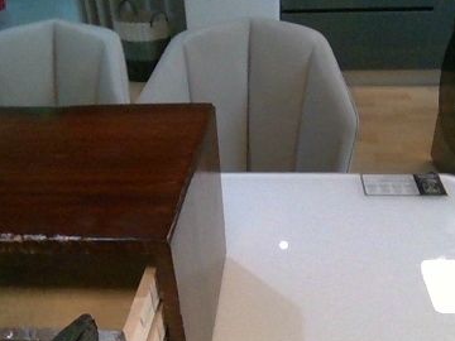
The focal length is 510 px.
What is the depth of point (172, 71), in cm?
114.0
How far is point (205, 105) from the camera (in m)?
0.553
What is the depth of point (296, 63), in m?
1.132
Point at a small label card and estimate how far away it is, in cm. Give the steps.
Location: (420, 185)
Endpoints: (363, 184), (441, 184)
Apparent size = 441 - 363 = 78 px
Actual size ~ 13.2 cm
Distance from the camera = focal length * actual size / apparent size = 510 * 13.2 / 78 = 86.3 cm
